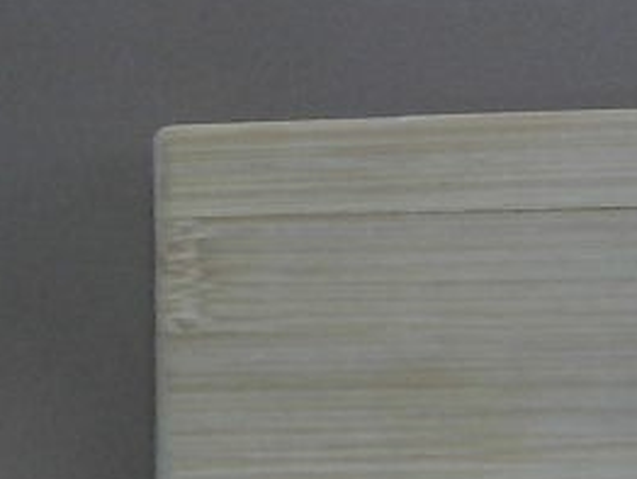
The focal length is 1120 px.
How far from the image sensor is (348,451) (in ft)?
0.74

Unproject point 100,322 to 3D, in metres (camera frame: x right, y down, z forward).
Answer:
(-0.047, 0.018, 0.246)

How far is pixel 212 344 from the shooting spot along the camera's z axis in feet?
0.75

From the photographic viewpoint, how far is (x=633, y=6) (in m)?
0.24

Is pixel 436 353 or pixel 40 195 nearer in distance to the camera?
pixel 436 353

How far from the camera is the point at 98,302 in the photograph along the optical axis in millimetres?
246

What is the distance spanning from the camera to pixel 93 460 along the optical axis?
0.804 feet

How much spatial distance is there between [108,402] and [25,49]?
0.08 metres

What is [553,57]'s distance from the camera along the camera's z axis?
24.3cm

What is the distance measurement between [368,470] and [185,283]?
0.05 m

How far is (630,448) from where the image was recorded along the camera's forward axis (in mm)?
222

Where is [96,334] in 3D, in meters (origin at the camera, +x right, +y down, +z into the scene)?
(-0.048, 0.020, 0.246)

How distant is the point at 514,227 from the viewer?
22.5cm

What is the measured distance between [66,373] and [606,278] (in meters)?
0.12

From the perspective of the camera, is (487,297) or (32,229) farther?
(32,229)

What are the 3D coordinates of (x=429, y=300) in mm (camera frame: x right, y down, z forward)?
(22, 12, 226)

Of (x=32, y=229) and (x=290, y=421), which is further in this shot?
(x=32, y=229)

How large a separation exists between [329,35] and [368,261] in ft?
0.18

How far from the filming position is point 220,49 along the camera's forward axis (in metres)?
0.25

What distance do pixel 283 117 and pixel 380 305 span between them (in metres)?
0.05

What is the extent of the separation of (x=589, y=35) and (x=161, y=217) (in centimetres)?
10.1
